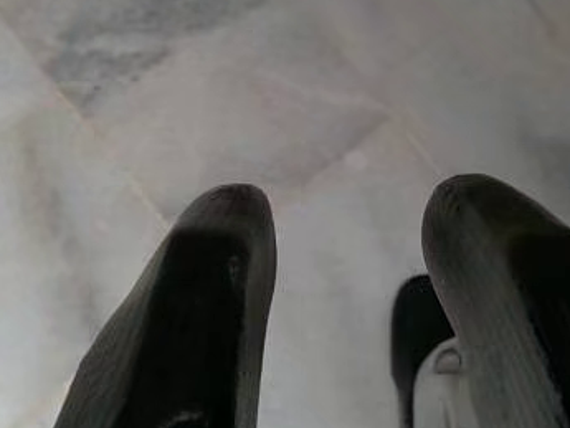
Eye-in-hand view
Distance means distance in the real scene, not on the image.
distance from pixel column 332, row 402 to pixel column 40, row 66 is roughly 0.46m
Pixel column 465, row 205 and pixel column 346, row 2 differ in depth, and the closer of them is pixel column 465, row 205.
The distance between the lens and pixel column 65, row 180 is 0.70m.
